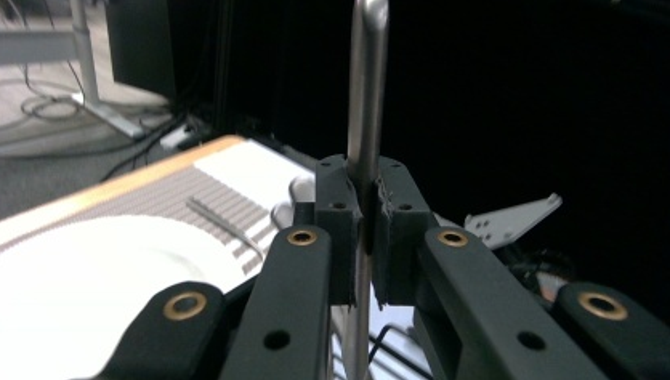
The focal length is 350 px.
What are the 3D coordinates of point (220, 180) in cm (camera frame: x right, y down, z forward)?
(-16.2, -1.3, 49.1)

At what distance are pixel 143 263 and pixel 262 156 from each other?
27.9 centimetres

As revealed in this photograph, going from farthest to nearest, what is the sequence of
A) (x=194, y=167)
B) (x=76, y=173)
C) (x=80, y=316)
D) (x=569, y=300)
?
(x=76, y=173) → (x=194, y=167) → (x=80, y=316) → (x=569, y=300)

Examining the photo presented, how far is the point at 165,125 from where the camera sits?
1.901 metres

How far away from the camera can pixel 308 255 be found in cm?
6.9

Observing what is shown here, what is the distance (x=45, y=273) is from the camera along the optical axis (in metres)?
0.288

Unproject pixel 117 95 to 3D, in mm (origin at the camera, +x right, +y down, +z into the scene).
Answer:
(-1293, -563, 2059)

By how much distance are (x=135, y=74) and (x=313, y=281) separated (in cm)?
224.0

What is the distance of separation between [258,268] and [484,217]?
238 millimetres

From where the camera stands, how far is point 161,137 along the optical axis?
5.912 ft

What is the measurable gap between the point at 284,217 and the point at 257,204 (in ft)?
0.945

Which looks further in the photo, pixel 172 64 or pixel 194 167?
pixel 172 64

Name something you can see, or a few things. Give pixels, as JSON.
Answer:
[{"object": "utensil", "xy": [366, 101]}]

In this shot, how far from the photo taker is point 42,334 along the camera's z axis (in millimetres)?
266

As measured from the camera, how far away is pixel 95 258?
1.036 ft

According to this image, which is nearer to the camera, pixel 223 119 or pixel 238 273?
pixel 238 273

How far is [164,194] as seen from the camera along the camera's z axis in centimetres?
44.2

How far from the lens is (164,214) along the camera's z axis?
415 mm
